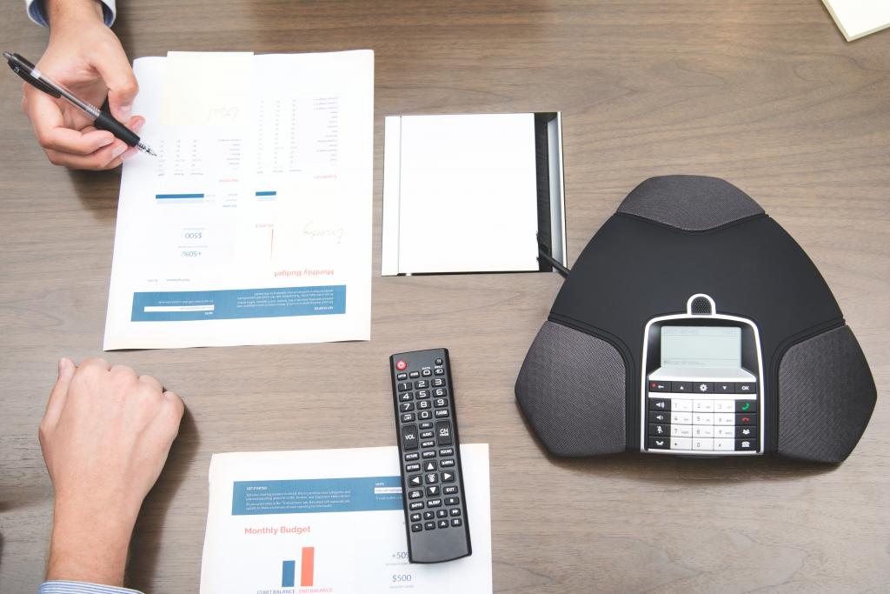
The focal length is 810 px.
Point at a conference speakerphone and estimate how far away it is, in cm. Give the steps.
Position in the image: (695, 338)
Endpoints: (546, 323), (863, 357)
Size in pixels = √((863 - 546)² + (357 - 323)²) = 319 px
Physical size ≈ 23.4 cm
Depth = focal length × physical size / size in pixels = 810 × 23.4 / 319 = 59.4 cm
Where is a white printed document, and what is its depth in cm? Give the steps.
Position in the image: (246, 202)
Endpoints: (197, 343), (296, 55)
Size in pixels = √((296 - 197)² + (343 - 55)²) = 305 px
Physical size ≈ 25.6 cm
Depth = focal length × physical size / size in pixels = 810 × 25.6 / 305 = 68.0 cm
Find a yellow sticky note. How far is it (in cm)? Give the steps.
Position in the image: (207, 88)
Endpoints: (161, 99), (251, 77)
Size in pixels = √((251 - 161)² + (99 - 77)²) = 93 px
Physical size ≈ 8.2 cm
Depth = focal length × physical size / size in pixels = 810 × 8.2 / 93 = 71.4 cm
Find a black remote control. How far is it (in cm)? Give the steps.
Position in the image: (429, 457)
Endpoints: (418, 351), (440, 560)
Size in pixels = √((440 - 418)² + (560 - 351)²) = 210 px
Physical size ≈ 15.5 cm
Depth = focal length × physical size / size in pixels = 810 × 15.5 / 210 = 59.8 cm
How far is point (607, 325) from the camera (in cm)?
59.9
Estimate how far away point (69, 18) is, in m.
0.72
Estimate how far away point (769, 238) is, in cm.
61.6
